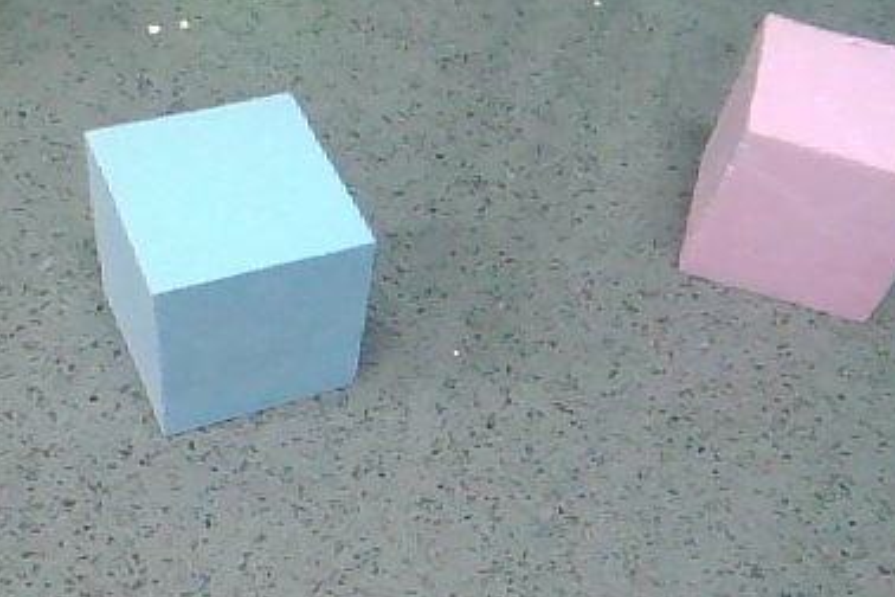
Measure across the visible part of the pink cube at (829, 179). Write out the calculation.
True span ≈ 8.2 cm
Edges: (797, 304), (866, 40)
Apparent span = √((866 − 797)² + (304 − 40)²) = 273 px
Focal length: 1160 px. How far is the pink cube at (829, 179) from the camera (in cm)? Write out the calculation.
Depth = focal length × true span / apparent span = 1160 × 8.2 / 273 = 34.8 cm
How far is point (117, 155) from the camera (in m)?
0.303
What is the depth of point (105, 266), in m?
0.340
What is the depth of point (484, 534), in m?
0.322
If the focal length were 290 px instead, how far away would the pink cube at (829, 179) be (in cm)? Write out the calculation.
Depth = focal length × true span / apparent span = 290 × 8.2 / 273 = 8.7 cm
